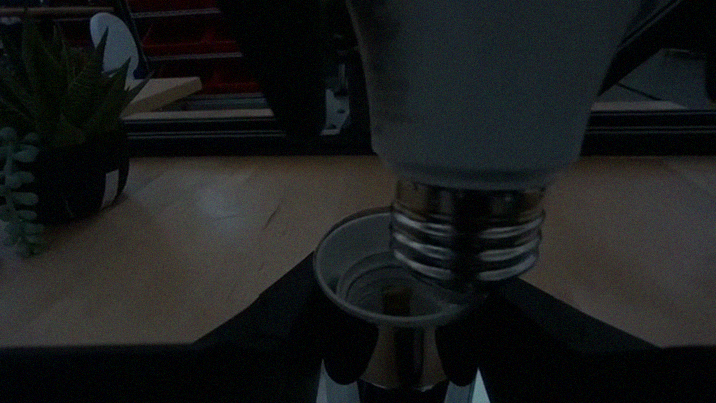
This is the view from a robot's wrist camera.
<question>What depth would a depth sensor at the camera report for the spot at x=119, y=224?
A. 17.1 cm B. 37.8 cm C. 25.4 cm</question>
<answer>C</answer>
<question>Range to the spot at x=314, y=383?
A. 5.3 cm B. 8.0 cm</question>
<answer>B</answer>
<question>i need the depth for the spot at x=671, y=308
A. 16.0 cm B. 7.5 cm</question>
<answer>A</answer>
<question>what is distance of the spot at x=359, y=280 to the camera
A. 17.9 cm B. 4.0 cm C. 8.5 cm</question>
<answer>C</answer>
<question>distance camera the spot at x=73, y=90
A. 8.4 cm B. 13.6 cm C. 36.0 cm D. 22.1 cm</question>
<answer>D</answer>
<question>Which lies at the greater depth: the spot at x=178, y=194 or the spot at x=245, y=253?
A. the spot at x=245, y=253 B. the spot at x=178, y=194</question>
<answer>B</answer>
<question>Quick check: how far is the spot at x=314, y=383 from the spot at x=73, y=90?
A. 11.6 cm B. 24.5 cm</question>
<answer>B</answer>
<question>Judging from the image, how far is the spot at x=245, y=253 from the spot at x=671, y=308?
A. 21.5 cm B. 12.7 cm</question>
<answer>A</answer>
